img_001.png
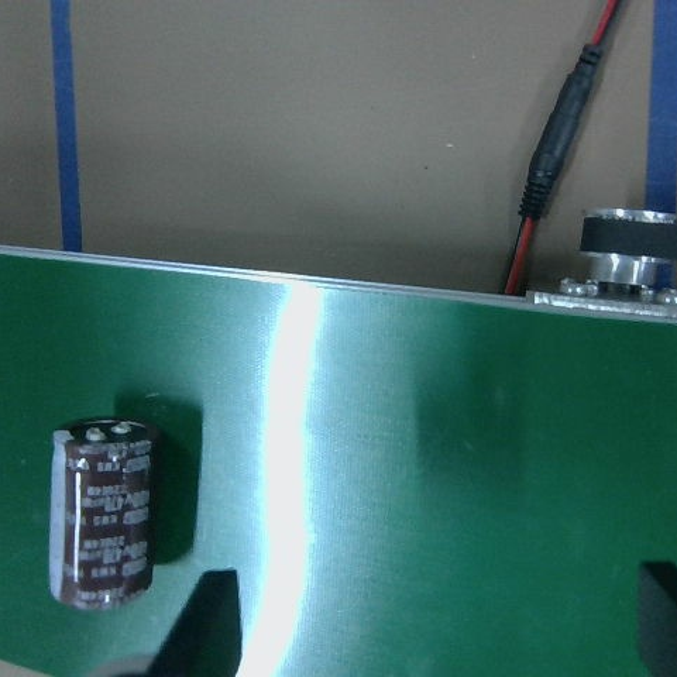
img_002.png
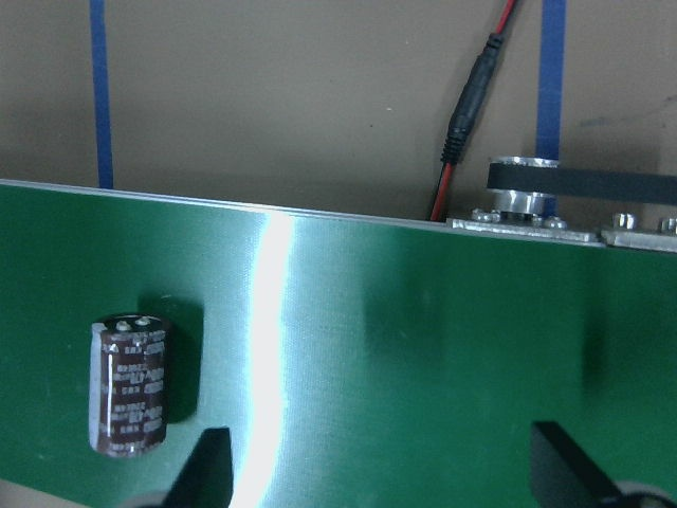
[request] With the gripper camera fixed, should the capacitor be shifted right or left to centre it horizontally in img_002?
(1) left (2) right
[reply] 2
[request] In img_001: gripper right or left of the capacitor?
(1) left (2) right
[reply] 2
